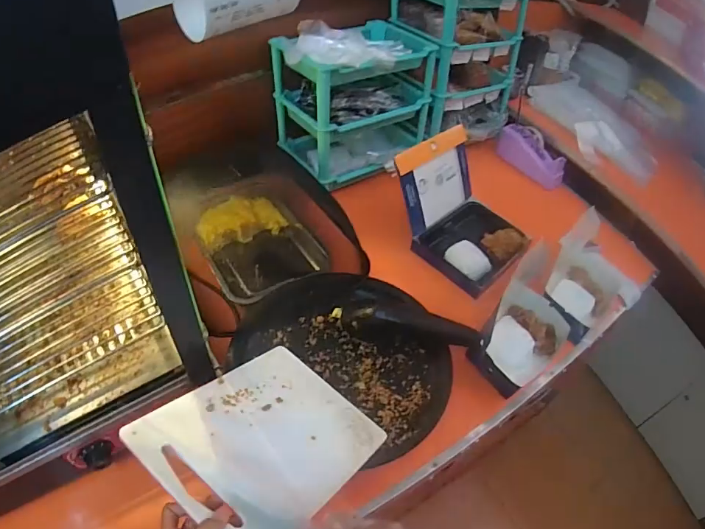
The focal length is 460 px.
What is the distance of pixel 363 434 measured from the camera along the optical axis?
58.1 centimetres

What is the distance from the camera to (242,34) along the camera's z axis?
0.886m

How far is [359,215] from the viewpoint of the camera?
3.135ft

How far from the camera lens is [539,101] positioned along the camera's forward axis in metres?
1.255

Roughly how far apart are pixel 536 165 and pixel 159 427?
1.114m

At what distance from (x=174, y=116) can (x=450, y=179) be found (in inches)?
23.34

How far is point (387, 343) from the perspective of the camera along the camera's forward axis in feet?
2.459

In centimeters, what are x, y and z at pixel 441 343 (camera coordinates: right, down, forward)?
(14.2, 12.0, 70.3)

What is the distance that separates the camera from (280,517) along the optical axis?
1.356 feet

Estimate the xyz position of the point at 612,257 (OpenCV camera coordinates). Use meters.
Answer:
(0.631, -0.046, 0.970)

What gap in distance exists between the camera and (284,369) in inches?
24.80

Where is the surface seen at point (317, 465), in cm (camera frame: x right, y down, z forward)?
(-3.8, 23.8, 50.2)

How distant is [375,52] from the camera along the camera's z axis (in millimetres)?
798

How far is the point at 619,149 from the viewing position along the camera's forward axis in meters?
1.144

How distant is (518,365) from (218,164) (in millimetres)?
719

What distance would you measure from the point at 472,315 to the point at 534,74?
90.7 cm
